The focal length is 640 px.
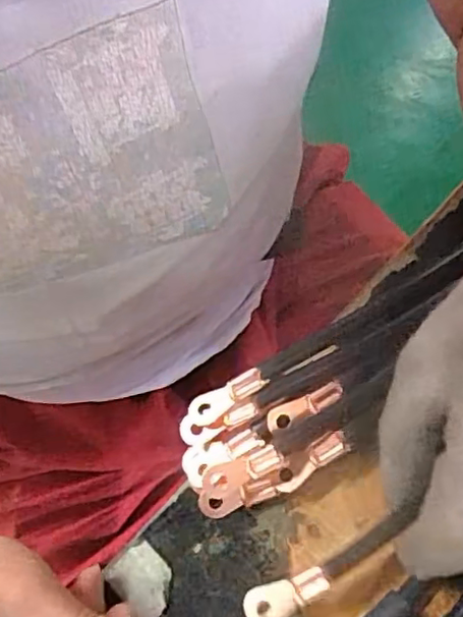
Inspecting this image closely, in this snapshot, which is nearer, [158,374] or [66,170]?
[66,170]

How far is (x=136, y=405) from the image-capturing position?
46.6 cm

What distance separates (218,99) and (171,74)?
0.026 metres

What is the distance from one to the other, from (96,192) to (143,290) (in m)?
0.068

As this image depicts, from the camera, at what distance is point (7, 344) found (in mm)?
330

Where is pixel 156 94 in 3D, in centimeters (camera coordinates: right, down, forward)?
(-3.1, -8.9, 27.3)

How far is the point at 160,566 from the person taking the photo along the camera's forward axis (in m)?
0.278

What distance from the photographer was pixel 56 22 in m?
0.230

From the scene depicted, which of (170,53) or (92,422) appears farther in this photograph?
(92,422)

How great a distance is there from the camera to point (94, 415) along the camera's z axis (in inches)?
18.10

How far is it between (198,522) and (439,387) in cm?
12.7

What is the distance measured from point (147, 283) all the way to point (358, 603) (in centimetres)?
18.3

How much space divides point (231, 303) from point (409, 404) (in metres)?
0.207

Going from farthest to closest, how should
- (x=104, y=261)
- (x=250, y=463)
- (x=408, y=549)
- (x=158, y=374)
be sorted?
(x=158, y=374) → (x=104, y=261) → (x=250, y=463) → (x=408, y=549)

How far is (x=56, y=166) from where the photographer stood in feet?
0.885

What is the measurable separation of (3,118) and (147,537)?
0.601ft

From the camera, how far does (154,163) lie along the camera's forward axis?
290mm

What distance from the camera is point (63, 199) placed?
279mm

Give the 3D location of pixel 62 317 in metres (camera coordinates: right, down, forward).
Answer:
(-0.085, 0.005, 0.324)

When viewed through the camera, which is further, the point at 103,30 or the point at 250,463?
the point at 250,463

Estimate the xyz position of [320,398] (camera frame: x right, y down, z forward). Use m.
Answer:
(0.040, 0.040, 0.283)

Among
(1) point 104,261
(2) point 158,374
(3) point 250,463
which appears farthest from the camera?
(2) point 158,374

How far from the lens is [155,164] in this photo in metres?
0.291
